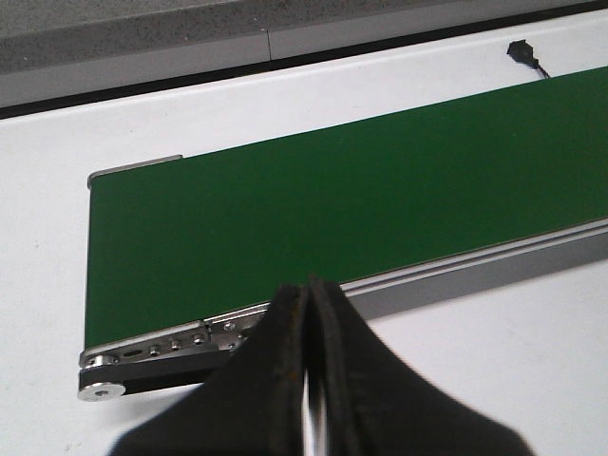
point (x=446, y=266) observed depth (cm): 33
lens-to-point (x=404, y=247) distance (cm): 33
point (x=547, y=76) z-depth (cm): 53
